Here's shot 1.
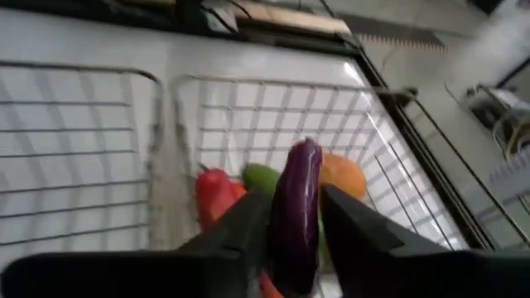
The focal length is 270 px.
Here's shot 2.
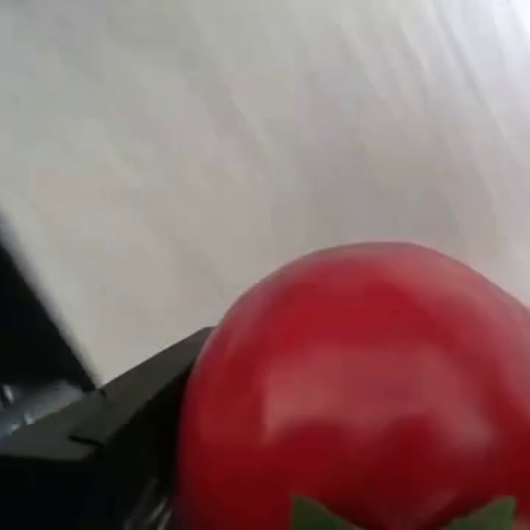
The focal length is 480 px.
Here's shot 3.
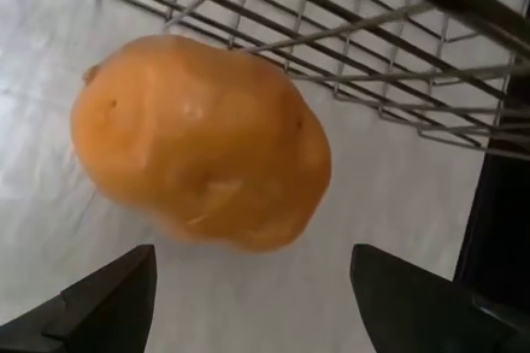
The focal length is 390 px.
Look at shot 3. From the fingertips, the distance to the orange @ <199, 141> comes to 1.5 inches.
